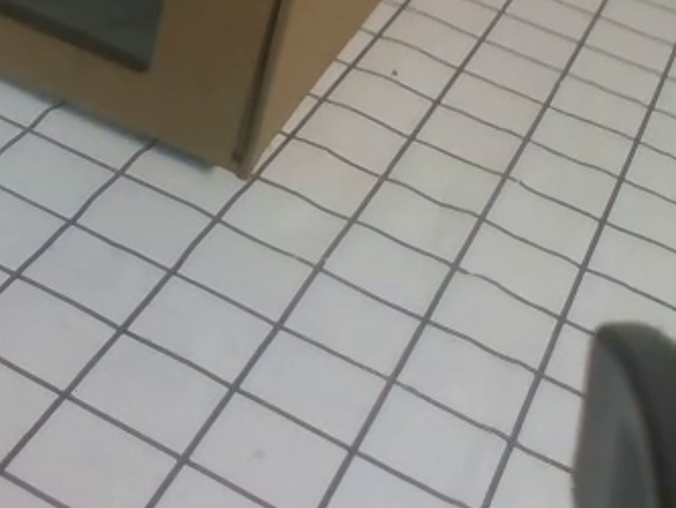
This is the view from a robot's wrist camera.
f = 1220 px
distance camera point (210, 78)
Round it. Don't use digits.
twenty inches
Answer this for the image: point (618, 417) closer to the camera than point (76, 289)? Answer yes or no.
yes
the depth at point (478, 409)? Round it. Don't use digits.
eighteen inches
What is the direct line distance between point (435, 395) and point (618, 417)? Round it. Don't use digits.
fourteen inches
